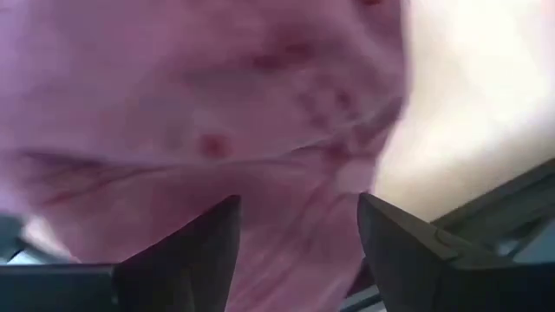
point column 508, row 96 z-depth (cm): 11.3
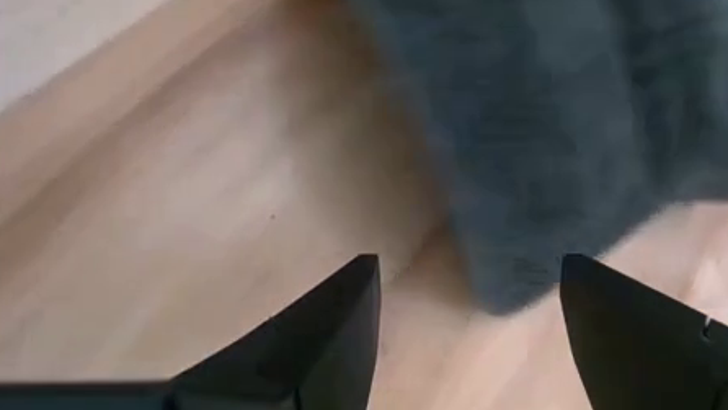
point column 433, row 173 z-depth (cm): 16.8
